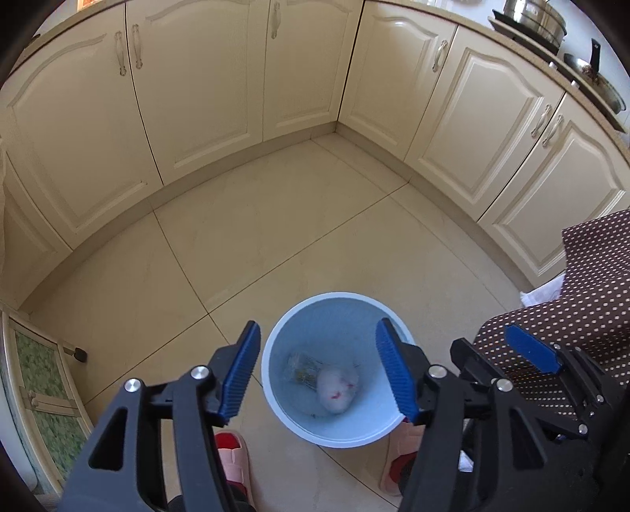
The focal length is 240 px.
how much behind the light-blue plastic wastebasket near (339, 311) is pixel (124, 317)

11.0cm

does pixel (518, 292) sit closer to the lens than pixel (466, 95) does

No

what depth is the tiled floor near (276, 236) at

73.9cm

Is the camera more than 60cm away from pixel (356, 117)?

Yes

what is distance of pixel (231, 209) to the camera

77.4cm

What's the distance to pixel (439, 312) from the camera position?

68.3cm

What's the distance from my viewpoint to pixel (449, 74)?

54.1cm

